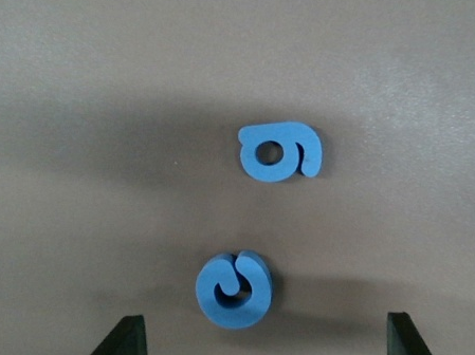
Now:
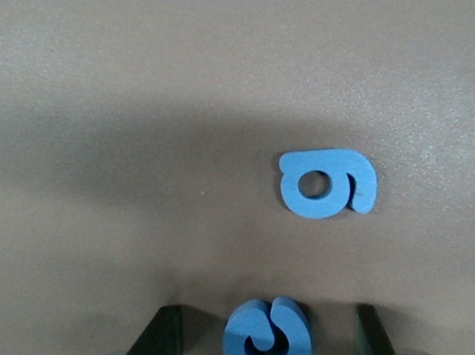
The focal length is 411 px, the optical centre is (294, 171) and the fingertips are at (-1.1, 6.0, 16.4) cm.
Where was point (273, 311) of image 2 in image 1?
[238, 261]
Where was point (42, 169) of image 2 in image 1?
[39, 146]
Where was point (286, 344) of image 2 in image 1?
[249, 290]
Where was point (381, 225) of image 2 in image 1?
[329, 187]
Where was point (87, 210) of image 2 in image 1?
[78, 180]
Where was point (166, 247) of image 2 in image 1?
[147, 210]
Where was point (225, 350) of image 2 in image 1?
[198, 295]
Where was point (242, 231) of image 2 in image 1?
[210, 195]
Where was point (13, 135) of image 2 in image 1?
[12, 117]
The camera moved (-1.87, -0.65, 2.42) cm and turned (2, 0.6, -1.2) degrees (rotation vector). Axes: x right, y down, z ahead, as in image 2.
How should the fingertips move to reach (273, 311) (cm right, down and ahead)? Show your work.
Match in image 1: (238, 261)
Lens distortion: small
Without the rotation = (238, 261) rotated by (-2, -0.6, 1.2) degrees = (231, 275)
Disparity in x = 231 - 273 = -42 px
Pixels from centre = 231 - 294 = -63 px
Depth = (focal length * move right - pixels from centre * move ahead) / disparity = (411 * (-1.87) - (-63) * 2.42) / (-42) = (-768.57 - (-152.46)) / (-42) = -616.11 / (-42) = 14.7 cm
Right of the camera = (x - centre x) * depth / focal length = (273 - 294) * 14.7 / 411 = -0.8 cm
Down from the camera = (y - centre y) * depth / focal length = (311 - 171) * 14.7 / 411 = 5.0 cm
From the fingertips = (right, down, depth) - fingertips = (-0.8, 5.0, 14.7) - (-1.1, 6.0, 16.4) = (0.3, -1.0, -1.7) cm
Between the fingers? maybe
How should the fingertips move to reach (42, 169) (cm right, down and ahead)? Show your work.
Match in image 1: (39, 146)
Lens distortion: small, but there's too little parallax to triangulate reliably
Estimated depth: about 14.9 cm
Right of the camera = (x - centre x) * depth / focal length = (42 - 294) * 14.9 / 411 = -9.1 cm
Down from the camera = (y - centre y) * depth / focal length = (169 - 171) * 14.9 / 411 = -0.1 cm
From the fingertips = (right, down, depth) - fingertips = (-9.1, -0.1, 14.9) - (-1.1, 6.0, 16.4) = (-8.0, -6.1, -1.5) cm
Between the fingers? no
